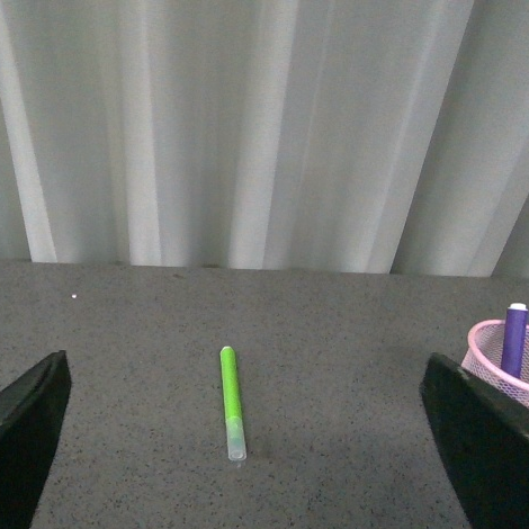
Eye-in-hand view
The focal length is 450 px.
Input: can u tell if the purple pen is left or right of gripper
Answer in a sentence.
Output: With respect to the fingers, the purple pen is located on the right.
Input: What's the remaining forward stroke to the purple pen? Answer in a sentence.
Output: The forward offset of the purple pen from the gripper's fingertips along the gripper's axis is 0.240 meters.
